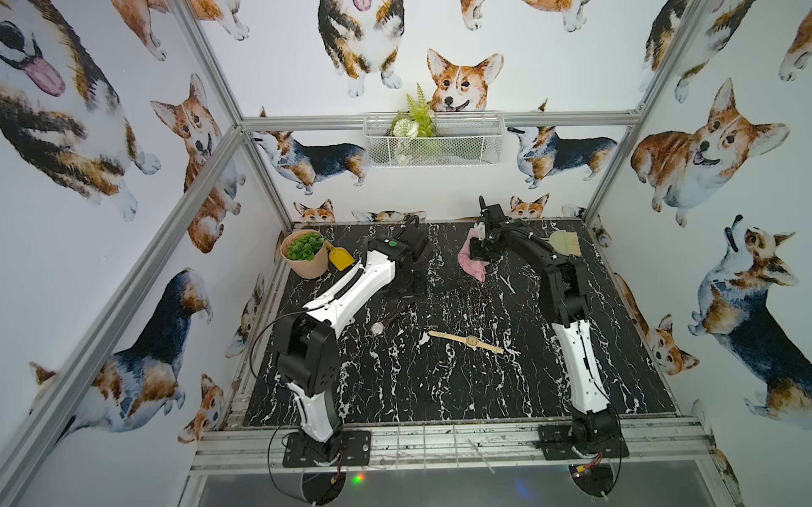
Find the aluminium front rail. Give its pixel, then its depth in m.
(239, 448), 0.761 m
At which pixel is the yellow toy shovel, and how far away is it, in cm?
(341, 260), 111.8 cm
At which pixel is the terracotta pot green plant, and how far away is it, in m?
(306, 252), 0.966 m
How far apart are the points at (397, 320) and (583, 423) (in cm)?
54.2
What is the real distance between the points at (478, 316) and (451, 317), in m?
0.08
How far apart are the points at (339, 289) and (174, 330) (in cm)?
45.7
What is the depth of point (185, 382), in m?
0.70
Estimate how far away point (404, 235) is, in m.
0.71
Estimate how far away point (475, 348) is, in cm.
91.3
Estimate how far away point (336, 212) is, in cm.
125.1
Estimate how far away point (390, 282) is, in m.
0.62
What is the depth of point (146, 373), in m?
0.62
